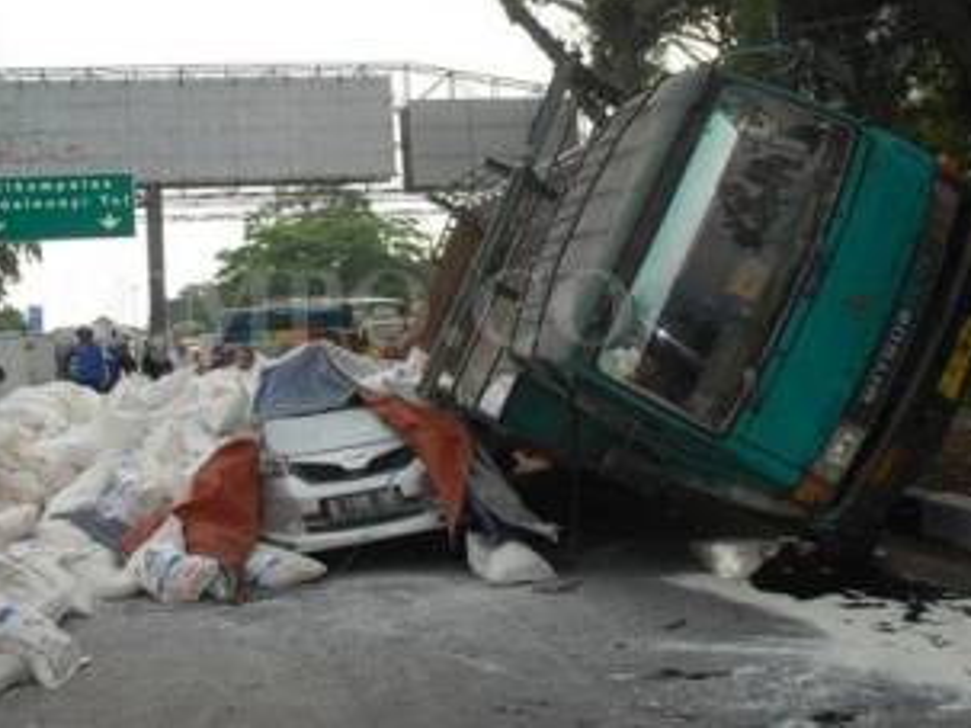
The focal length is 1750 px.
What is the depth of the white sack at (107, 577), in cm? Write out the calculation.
Endpoints: (95, 548), (134, 596)
Actual size ≈ 31.4 cm
Size in pixels = √((134 - 95)² + (596 - 548)²) = 62 px
Distance = focal length · actual size / size in pixels = 1750 · 31.4 / 62 = 886.3 cm
